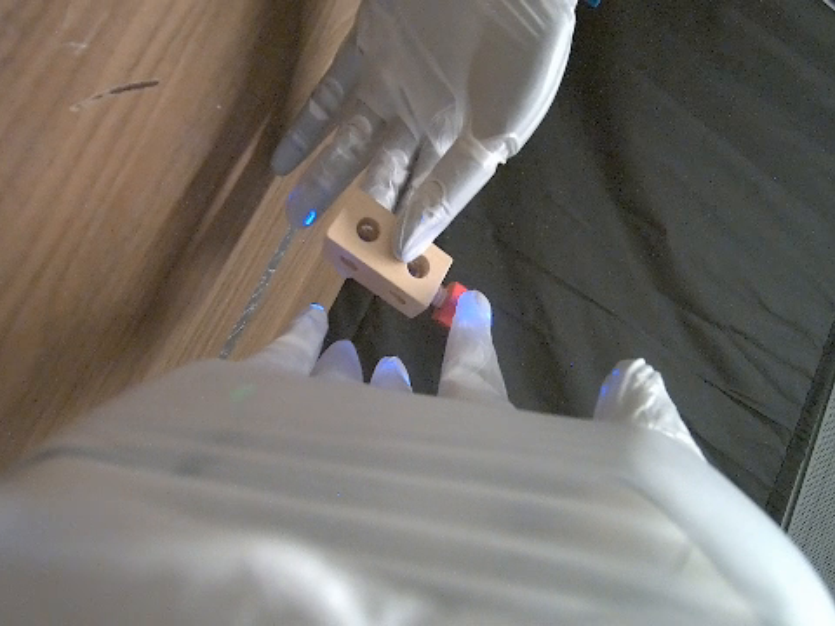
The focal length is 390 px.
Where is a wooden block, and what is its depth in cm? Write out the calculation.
Location: (402, 284)
Edges: (334, 220), (435, 294)
Span in the image = sqrt((435 - 334)**2 + (294 - 220)**2) = 125 px
Real span ~ 6.1 cm
Depth = focal length * real span / span in the image = 390 * 6.1 / 125 = 19.0 cm
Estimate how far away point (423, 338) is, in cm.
61.3
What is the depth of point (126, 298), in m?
0.20
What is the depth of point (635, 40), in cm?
71.4
